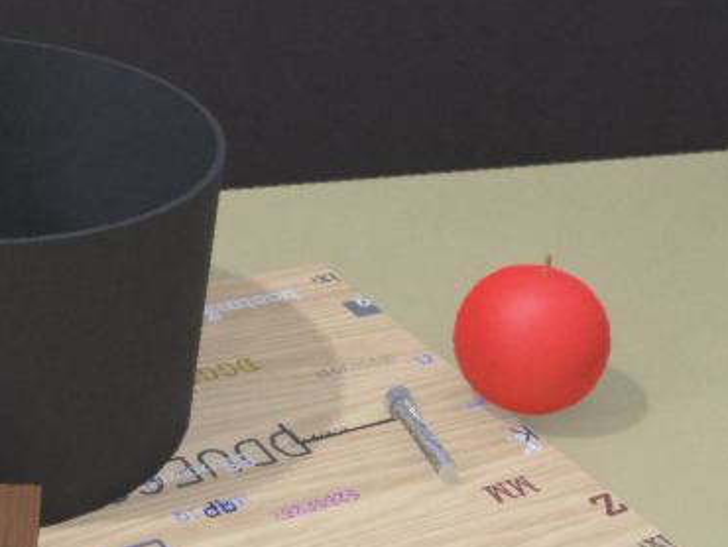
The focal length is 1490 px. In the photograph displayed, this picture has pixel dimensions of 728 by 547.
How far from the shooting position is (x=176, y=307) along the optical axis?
525mm

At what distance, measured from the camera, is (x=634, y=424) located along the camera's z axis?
25.31 inches

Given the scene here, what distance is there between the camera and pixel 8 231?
25.99 inches

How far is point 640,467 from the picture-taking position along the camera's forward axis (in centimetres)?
61.3
